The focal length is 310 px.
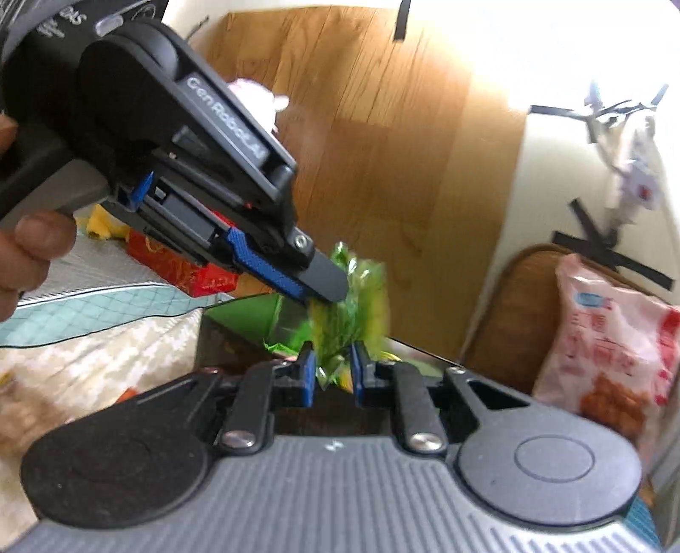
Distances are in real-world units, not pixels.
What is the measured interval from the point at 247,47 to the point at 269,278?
1.944 ft

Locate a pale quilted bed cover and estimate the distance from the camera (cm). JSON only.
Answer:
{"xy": [106, 340], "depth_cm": 24.0}

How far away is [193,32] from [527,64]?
735 mm

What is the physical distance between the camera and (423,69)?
0.362 m

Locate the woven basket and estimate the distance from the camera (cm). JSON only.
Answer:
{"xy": [510, 319], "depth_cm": 33.8}

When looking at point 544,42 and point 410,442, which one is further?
point 544,42

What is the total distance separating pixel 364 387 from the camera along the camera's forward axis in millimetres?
87

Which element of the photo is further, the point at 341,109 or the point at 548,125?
the point at 341,109

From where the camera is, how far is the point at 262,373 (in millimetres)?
84

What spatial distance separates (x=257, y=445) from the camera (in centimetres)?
5.4

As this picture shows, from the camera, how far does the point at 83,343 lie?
223 millimetres

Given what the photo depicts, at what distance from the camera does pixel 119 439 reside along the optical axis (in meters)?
0.048

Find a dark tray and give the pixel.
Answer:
[238,332]

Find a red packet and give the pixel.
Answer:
(182,263)

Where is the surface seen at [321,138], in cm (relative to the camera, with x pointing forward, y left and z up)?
(43.8, 1.0, 19.4)

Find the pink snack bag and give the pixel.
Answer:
[612, 349]

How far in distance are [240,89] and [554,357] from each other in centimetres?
52.6

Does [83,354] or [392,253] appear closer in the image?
[83,354]

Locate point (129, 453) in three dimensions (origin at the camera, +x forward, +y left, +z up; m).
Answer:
(0.046, 0.039, -0.036)

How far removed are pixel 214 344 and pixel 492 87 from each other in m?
0.431

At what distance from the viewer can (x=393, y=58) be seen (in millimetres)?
379

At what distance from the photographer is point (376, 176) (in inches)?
15.81
